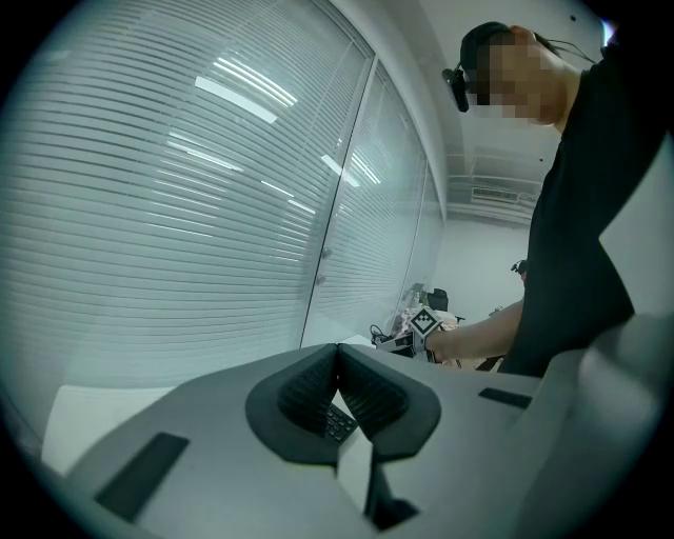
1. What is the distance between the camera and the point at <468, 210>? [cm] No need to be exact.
285 centimetres
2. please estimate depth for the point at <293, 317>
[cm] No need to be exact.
58 centimetres
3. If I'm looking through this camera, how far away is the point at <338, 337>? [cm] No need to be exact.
87 centimetres
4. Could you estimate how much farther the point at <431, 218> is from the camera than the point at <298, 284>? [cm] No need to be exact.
151 centimetres
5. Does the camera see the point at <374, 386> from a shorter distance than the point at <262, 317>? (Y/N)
Y
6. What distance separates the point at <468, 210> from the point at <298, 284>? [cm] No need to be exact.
403 centimetres
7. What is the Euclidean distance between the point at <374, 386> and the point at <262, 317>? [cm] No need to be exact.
51 centimetres
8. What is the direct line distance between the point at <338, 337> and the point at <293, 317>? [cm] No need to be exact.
39 centimetres
